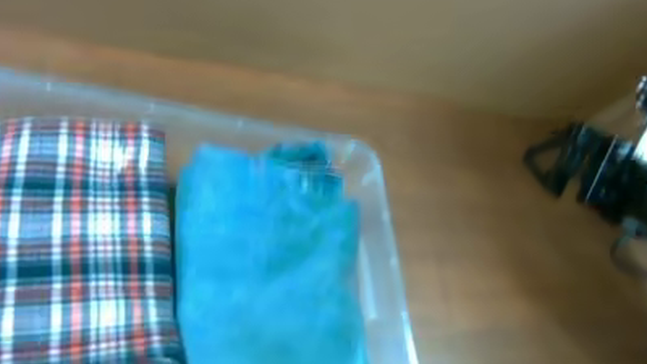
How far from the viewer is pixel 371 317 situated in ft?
1.669

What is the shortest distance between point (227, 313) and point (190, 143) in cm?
17.1

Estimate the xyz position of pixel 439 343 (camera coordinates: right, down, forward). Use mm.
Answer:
(146, 205, 644)

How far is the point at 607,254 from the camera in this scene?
908mm

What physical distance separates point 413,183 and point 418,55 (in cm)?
18.4

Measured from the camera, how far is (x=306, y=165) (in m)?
0.523

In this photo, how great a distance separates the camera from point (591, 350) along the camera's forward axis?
75.9 centimetres

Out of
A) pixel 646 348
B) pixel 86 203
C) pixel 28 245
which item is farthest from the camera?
pixel 646 348

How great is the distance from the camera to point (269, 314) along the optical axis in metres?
0.444

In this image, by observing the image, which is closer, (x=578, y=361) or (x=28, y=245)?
(x=28, y=245)

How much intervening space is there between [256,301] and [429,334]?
290 millimetres

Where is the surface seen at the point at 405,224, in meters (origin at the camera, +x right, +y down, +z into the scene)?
(0.115, 0.060, 0.728)

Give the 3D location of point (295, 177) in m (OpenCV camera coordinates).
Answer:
(-0.027, -0.004, 0.511)

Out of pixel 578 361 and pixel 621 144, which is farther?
pixel 578 361

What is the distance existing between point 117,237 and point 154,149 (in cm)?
9.6

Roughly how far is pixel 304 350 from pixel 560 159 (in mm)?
282

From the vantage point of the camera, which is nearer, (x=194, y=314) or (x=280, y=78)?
(x=194, y=314)

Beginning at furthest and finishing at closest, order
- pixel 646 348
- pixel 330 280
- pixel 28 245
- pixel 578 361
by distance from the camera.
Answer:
pixel 646 348 > pixel 578 361 > pixel 330 280 > pixel 28 245

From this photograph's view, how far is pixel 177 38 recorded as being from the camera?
25.70 inches

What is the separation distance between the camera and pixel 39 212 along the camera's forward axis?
40.8cm

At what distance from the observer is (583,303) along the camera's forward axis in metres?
0.809

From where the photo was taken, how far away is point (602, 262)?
2.916 ft

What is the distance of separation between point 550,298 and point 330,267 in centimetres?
46.6
